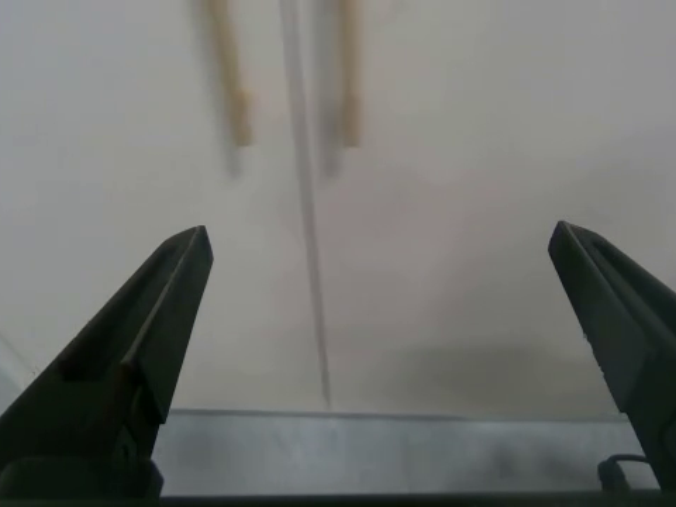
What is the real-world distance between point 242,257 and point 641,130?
0.365 metres

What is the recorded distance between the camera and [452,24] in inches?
11.89

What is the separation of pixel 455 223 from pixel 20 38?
0.365 meters

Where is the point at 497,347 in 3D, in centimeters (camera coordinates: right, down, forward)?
(19.5, 11.5, 55.1)

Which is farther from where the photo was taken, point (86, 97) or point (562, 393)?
point (562, 393)

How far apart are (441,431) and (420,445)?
0.046m

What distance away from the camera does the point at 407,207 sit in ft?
1.347

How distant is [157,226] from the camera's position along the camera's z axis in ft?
1.424

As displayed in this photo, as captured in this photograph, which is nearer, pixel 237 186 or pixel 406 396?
pixel 237 186

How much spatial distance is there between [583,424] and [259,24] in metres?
0.796

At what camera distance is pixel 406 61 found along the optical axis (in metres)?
0.320

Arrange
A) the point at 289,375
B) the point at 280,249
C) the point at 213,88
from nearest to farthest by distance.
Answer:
the point at 213,88
the point at 280,249
the point at 289,375

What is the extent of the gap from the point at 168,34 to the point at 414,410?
570 millimetres

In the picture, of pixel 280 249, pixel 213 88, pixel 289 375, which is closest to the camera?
pixel 213 88

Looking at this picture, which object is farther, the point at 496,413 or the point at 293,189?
the point at 496,413

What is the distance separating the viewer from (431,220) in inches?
16.53

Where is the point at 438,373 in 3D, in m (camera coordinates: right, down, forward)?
(0.133, 0.159, 0.598)

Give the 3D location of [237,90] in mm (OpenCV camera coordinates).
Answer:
(-75, -121, 342)

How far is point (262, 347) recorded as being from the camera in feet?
1.858

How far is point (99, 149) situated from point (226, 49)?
5.69 inches

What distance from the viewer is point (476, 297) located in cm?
49.1

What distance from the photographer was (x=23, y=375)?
630mm

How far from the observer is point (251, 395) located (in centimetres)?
64.7
